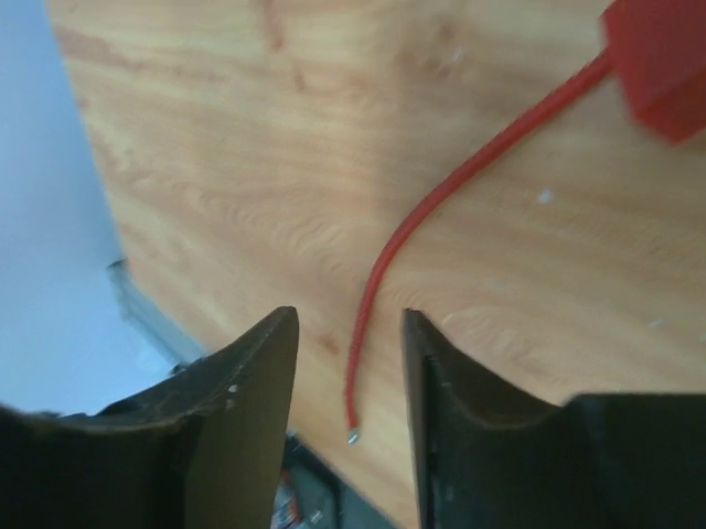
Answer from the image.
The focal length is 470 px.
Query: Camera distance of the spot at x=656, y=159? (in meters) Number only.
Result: 0.115
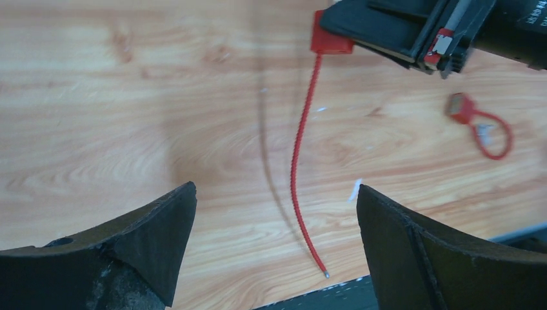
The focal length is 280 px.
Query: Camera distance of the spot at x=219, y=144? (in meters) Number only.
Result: 0.286
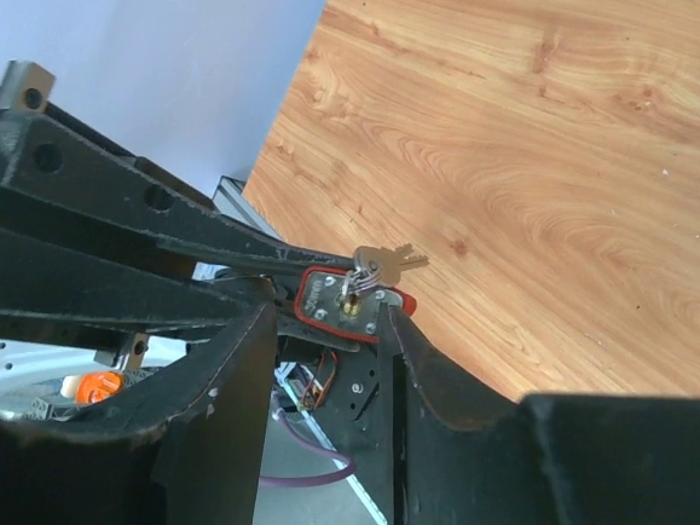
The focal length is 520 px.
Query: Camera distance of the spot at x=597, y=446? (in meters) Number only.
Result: 0.032
